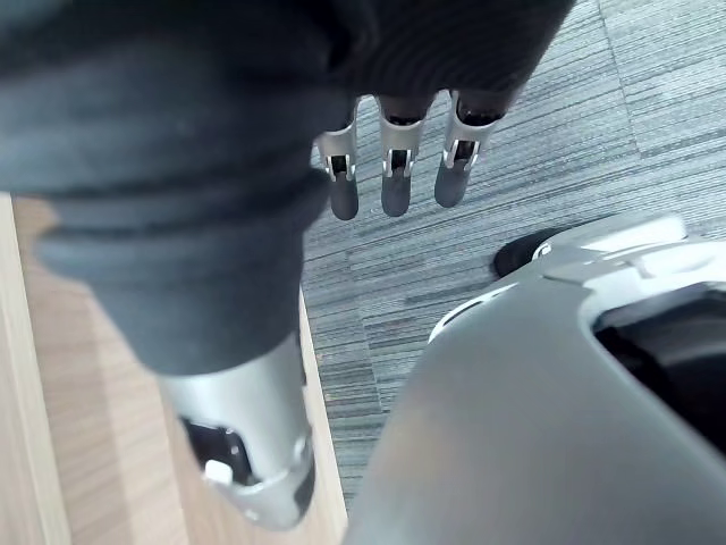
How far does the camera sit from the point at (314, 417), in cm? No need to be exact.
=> approximately 67 cm
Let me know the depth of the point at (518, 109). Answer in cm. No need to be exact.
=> approximately 53 cm
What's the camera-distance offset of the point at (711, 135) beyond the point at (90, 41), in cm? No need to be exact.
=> approximately 41 cm
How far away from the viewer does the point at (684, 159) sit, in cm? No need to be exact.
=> approximately 46 cm
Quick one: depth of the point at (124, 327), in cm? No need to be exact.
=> approximately 6 cm
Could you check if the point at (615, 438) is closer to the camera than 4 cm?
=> no
